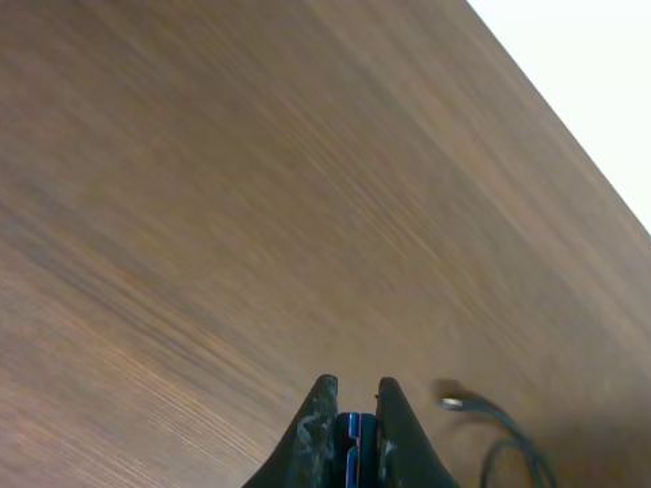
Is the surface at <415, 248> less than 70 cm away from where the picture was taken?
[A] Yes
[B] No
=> [A]
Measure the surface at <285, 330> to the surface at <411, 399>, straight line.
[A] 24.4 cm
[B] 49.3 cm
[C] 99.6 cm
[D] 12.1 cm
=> [D]
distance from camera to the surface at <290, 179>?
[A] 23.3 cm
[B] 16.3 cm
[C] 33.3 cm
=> [C]
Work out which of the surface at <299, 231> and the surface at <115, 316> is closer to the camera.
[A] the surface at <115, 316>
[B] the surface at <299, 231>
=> [A]
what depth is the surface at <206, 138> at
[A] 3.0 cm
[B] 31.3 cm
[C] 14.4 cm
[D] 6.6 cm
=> [B]
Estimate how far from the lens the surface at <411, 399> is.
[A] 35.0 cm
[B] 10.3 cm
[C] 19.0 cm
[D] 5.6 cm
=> [A]
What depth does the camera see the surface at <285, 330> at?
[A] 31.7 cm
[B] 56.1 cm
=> [A]
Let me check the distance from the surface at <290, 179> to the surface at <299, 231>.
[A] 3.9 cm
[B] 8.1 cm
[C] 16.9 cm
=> [A]
